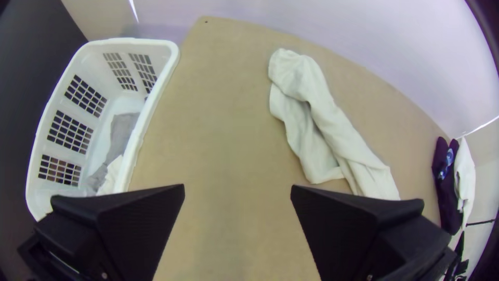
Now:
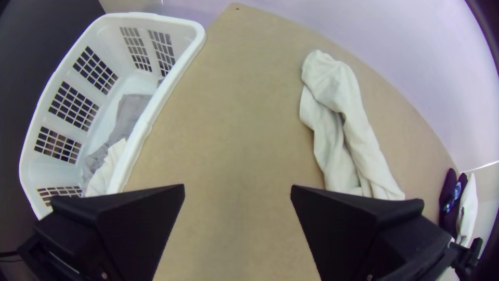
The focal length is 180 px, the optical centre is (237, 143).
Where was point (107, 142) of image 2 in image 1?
[105, 162]
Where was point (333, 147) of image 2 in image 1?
[304, 133]
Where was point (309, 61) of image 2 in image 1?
[273, 59]
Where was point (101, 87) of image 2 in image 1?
[93, 111]
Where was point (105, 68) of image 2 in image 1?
[94, 93]
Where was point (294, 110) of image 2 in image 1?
[265, 106]
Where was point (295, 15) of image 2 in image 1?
[262, 17]
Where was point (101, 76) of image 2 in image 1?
[91, 101]
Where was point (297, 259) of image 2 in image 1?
[289, 240]
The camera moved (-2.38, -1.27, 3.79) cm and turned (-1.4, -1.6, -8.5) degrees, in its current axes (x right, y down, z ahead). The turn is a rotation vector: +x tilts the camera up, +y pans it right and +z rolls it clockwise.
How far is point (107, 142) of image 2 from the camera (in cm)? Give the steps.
In image 1: (105, 162)
Lens distortion: too large to triangulate
Estimated depth ≈ 46.4 cm
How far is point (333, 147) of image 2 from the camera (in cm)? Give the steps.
In image 1: (304, 133)
Lens distortion: too large to triangulate
Estimated depth ≈ 24.9 cm
